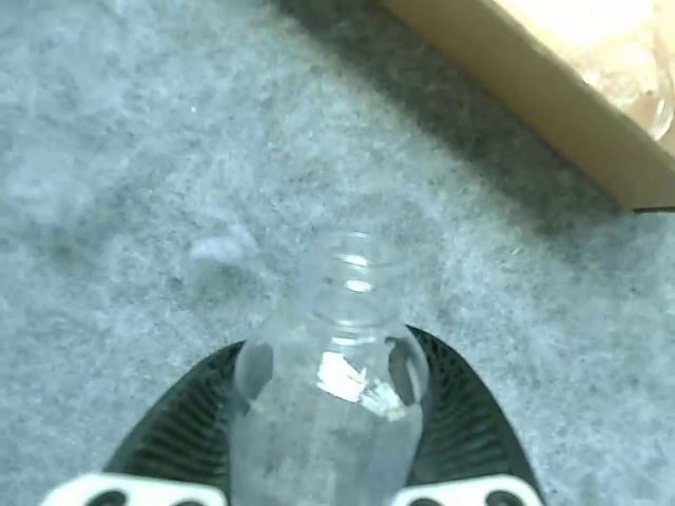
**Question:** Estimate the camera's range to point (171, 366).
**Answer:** 0.138m.

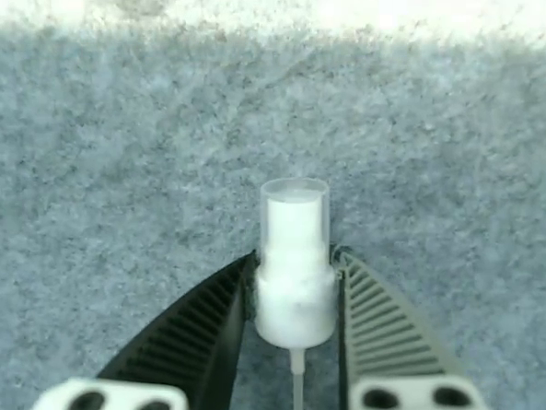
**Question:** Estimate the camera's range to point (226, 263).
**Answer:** 0.123m.

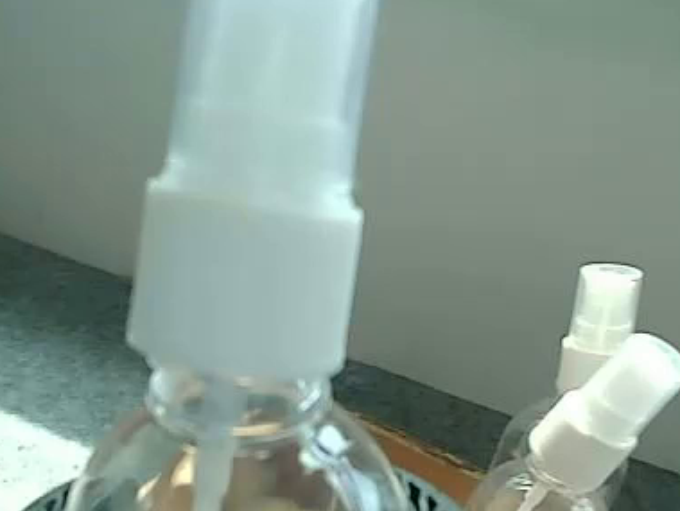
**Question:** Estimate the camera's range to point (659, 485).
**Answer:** 0.440m.

